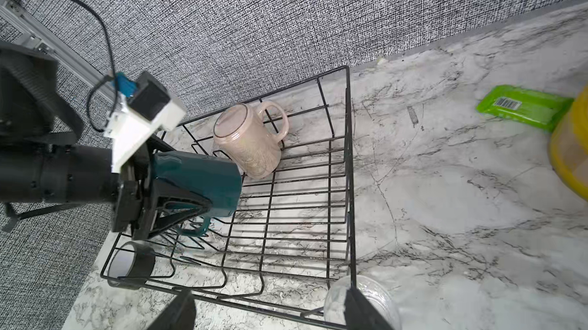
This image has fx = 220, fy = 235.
Prompt: Which side of the green packet near (500,106) needs a block so the dark teal mug near (205,174) can't slide sideways into it, left or right, from the camera's view?
Response: Left.

Prompt: Someone told to hand over the left one of the dark teal mug near (205,174) and the green packet near (500,106), as seen in this photo, gives the dark teal mug near (205,174). Was that wrong?
Response: No.

